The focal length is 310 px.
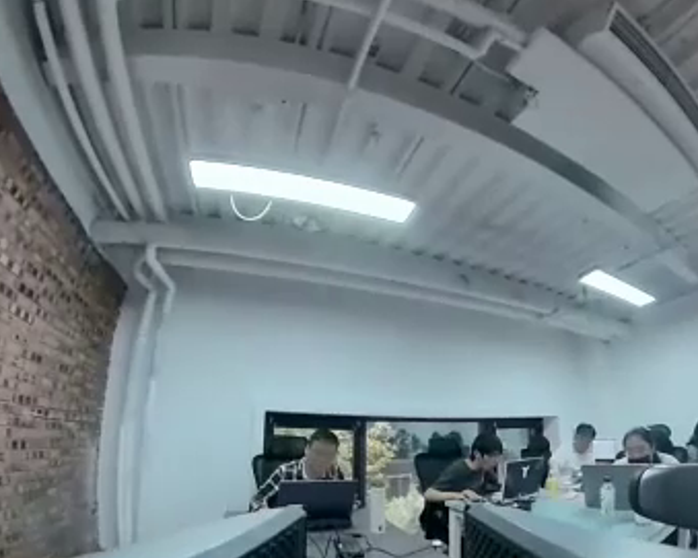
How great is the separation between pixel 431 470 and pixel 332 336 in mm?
1500

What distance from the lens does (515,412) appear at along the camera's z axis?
3.086 meters

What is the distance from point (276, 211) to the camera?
2.652m

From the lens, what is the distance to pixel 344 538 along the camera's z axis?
882mm

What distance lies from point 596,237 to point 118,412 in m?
4.516

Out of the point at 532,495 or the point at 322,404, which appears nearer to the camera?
the point at 532,495

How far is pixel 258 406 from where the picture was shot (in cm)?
241.2

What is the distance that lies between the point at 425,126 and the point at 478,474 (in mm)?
2200

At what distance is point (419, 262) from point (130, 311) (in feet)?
8.260

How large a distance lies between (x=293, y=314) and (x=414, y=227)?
4.443 feet

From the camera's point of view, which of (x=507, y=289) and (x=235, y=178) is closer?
(x=235, y=178)

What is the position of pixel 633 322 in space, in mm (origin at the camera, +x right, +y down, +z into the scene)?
(3605, 351, 2999)

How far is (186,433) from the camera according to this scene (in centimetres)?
214.0

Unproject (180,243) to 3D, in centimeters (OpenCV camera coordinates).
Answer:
(-115.6, -27.5, 206.9)

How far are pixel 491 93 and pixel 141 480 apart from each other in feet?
11.041

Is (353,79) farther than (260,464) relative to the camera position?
No

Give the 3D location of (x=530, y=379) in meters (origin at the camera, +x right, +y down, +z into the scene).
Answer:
(2.294, 1.196, 3.343)

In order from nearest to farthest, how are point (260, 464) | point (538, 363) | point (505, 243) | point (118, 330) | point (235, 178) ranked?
1. point (235, 178)
2. point (260, 464)
3. point (118, 330)
4. point (505, 243)
5. point (538, 363)

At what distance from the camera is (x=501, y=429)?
305.6 cm

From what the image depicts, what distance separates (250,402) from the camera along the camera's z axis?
2.407m

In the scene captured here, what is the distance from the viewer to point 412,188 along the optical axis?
236.1cm

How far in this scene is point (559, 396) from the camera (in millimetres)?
3385

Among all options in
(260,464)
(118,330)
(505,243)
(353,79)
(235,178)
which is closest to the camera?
(353,79)
